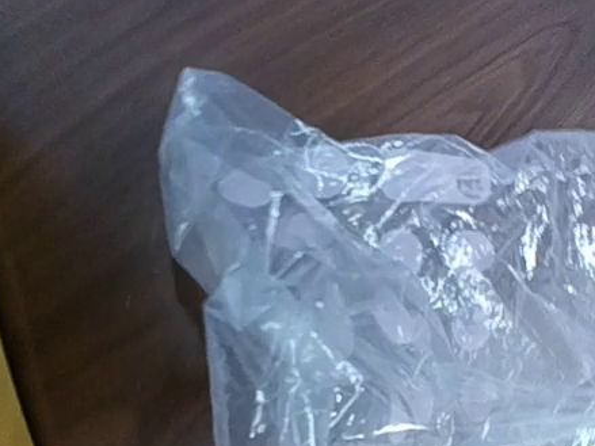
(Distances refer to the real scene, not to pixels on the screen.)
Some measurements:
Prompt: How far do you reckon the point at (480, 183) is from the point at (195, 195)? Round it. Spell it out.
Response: Six inches.

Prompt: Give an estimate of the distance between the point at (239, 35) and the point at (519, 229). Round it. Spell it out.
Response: Eight inches.

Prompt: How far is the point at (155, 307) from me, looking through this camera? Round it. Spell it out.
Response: Eight inches.

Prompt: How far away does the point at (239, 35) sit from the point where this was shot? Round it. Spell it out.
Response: Ten inches.

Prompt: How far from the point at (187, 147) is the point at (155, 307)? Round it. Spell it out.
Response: Three inches.

